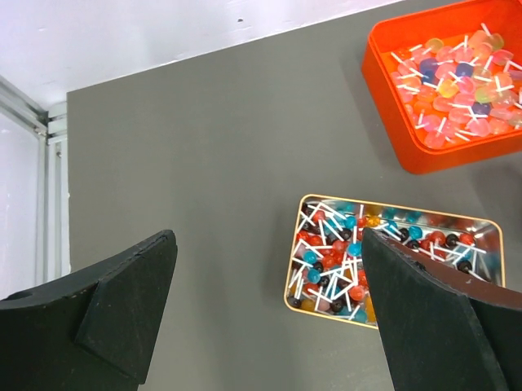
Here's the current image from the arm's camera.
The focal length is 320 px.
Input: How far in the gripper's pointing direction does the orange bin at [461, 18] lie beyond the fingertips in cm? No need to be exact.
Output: 36
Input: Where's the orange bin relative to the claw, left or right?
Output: right
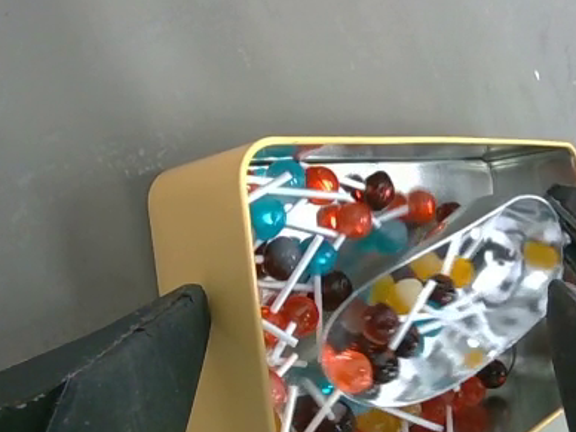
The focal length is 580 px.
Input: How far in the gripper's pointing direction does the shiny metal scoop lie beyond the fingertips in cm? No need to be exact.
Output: 2
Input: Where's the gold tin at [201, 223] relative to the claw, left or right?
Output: left
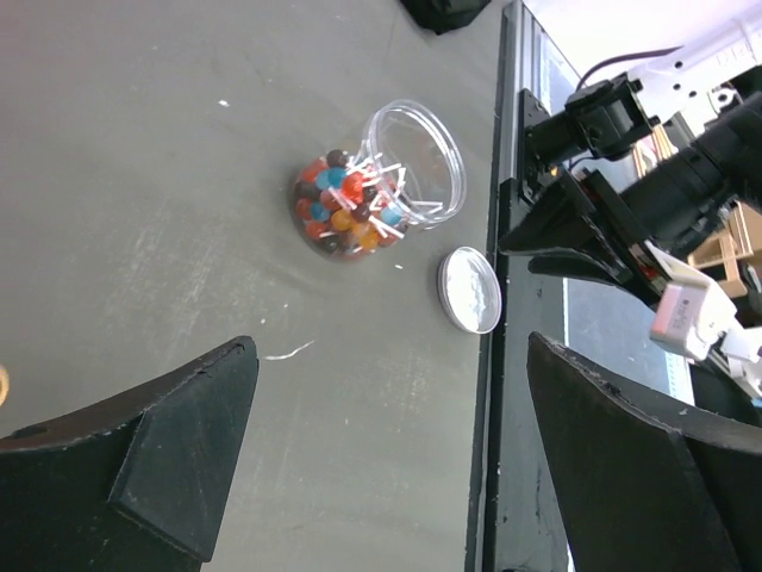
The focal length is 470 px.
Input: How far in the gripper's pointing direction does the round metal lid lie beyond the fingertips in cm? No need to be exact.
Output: 22
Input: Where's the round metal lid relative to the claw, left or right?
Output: right
